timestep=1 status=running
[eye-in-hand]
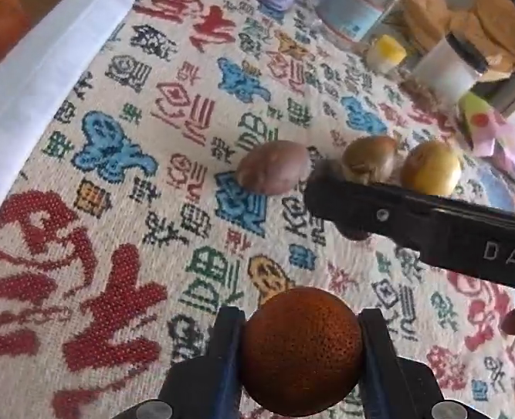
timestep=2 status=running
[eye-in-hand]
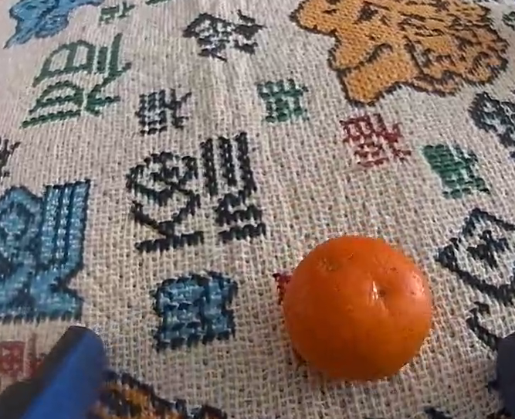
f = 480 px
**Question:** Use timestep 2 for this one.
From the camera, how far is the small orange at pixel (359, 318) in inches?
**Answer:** 3.6 in

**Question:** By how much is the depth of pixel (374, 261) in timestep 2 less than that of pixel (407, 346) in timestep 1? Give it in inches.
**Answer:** 9.7 in

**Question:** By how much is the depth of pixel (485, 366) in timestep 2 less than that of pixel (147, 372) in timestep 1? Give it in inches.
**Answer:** 5.0 in

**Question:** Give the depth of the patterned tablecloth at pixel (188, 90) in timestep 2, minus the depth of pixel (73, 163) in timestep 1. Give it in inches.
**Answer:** -4.4 in

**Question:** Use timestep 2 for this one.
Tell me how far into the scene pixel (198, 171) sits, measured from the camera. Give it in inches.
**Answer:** 5.8 in

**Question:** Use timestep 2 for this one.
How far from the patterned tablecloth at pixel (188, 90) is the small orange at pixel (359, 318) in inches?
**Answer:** 4.4 in

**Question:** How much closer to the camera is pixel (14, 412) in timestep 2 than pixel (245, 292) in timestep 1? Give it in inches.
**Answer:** 8.7 in

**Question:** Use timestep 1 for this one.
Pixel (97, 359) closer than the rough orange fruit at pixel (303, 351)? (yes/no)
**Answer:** no

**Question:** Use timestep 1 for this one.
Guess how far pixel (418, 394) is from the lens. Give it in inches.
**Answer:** 3.3 in

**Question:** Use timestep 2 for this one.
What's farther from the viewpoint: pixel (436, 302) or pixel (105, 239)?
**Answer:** pixel (105, 239)

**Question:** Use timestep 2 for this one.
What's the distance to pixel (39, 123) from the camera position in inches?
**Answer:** 6.6 in

